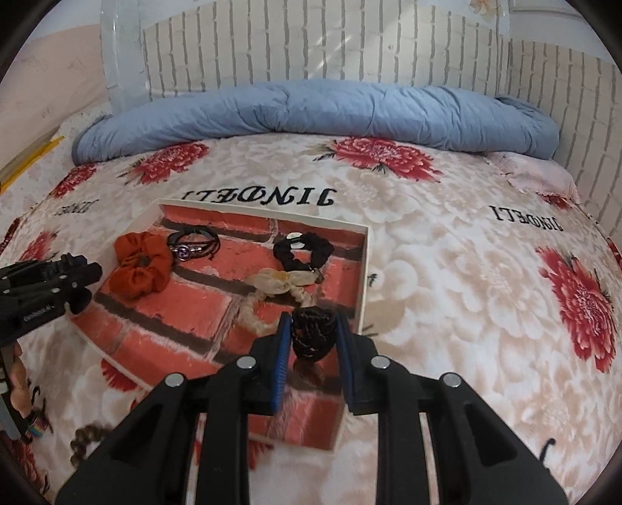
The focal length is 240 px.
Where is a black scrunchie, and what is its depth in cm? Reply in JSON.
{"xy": [320, 248], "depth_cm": 27.5}
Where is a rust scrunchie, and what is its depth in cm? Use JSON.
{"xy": [143, 255], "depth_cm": 23.6}
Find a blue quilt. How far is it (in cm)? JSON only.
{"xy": [435, 116], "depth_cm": 55.3}
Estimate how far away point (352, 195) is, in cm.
38.3
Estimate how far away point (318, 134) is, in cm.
63.1
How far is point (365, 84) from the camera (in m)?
0.644
